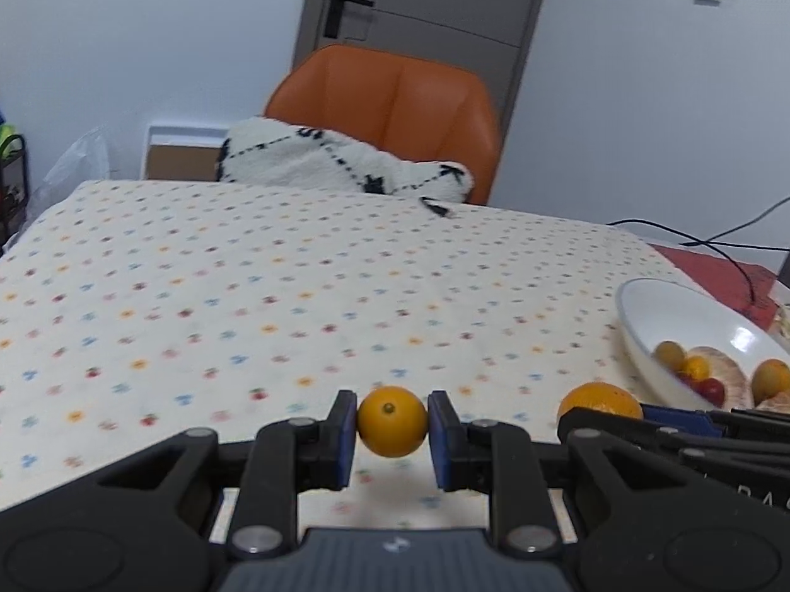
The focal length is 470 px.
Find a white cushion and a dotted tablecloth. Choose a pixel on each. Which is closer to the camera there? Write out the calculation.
White cushion: pixel (331, 164), depth ≈ 80.8 cm
Dotted tablecloth: pixel (275, 286), depth ≈ 30.8 cm
Compare the depths: 30.8 < 80.8
Closer to the camera: dotted tablecloth
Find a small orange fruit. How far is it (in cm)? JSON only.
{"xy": [393, 420], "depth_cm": 13.6}
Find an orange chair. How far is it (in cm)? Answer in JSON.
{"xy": [395, 110], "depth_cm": 92.1}
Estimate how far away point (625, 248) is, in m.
0.55
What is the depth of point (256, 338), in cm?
25.7
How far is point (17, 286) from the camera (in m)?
0.23
